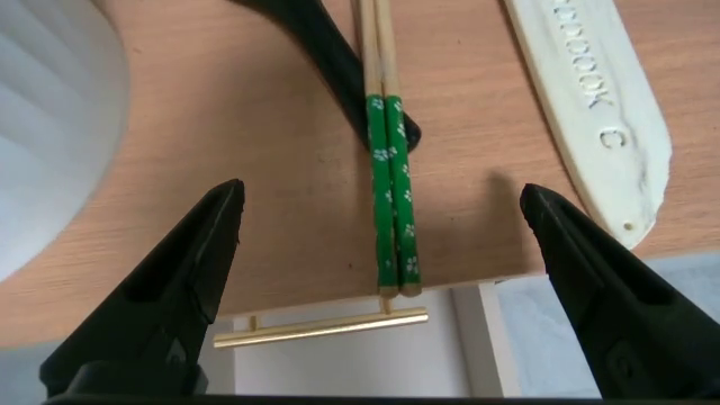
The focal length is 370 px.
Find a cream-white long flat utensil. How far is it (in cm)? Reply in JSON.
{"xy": [591, 106], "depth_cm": 15.6}
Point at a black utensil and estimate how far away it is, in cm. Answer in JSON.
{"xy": [326, 62], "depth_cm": 16.6}
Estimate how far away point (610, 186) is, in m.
0.148
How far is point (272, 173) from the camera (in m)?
0.167
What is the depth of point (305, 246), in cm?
15.7
